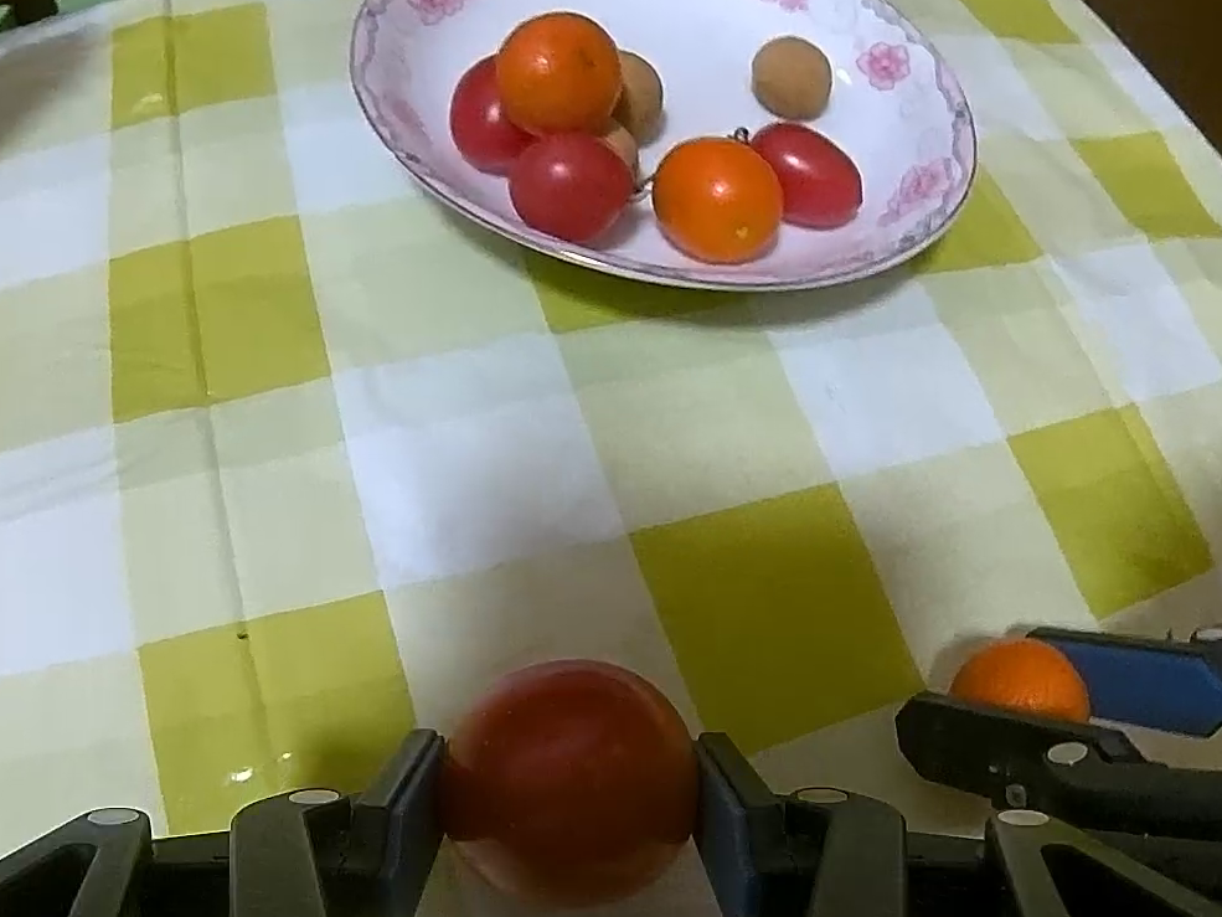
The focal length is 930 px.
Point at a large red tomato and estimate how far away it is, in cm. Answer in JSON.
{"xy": [566, 787], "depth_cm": 12.9}
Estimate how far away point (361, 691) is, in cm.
18.6
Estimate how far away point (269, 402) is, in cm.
21.1
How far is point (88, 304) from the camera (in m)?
0.22
